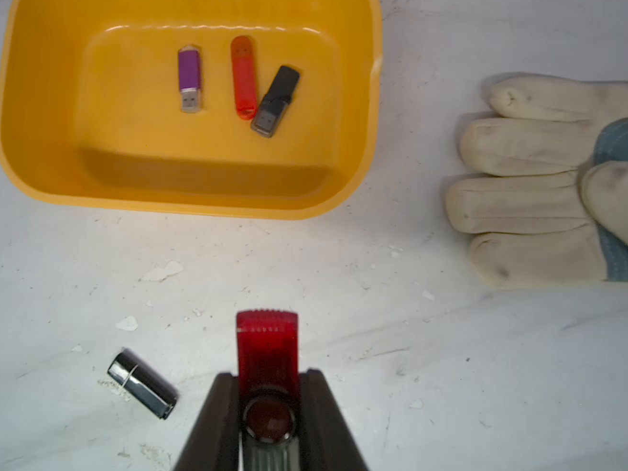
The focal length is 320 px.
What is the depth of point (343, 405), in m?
0.238
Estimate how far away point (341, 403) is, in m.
0.238
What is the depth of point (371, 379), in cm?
23.8
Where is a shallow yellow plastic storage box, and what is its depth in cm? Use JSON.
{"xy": [98, 141], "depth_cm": 27.4}
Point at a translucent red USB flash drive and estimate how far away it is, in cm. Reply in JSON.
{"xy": [241, 46], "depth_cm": 26.2}
